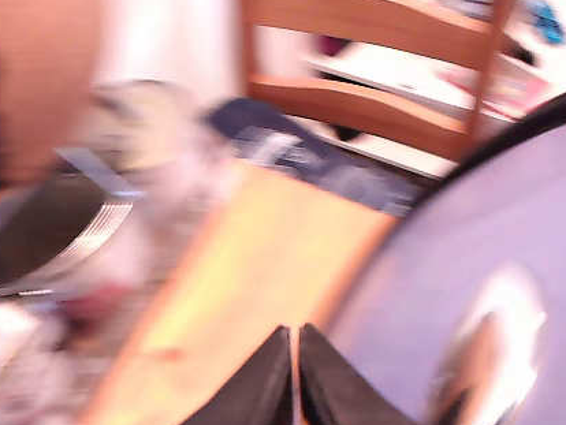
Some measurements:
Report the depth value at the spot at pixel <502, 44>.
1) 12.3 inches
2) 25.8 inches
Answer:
2) 25.8 inches
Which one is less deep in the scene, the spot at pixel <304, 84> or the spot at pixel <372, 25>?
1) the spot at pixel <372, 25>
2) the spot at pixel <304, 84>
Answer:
1) the spot at pixel <372, 25>
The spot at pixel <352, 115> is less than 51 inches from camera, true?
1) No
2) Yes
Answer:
2) Yes
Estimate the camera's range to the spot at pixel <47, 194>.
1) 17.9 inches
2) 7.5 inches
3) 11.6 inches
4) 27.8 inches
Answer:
1) 17.9 inches
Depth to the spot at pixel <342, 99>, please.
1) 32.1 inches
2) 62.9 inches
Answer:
1) 32.1 inches
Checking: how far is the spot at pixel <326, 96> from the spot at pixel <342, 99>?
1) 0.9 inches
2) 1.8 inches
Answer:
1) 0.9 inches
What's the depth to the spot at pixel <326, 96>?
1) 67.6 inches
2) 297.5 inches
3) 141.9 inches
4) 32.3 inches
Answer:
4) 32.3 inches
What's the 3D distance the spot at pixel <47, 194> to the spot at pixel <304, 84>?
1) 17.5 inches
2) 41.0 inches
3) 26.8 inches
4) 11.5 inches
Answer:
1) 17.5 inches
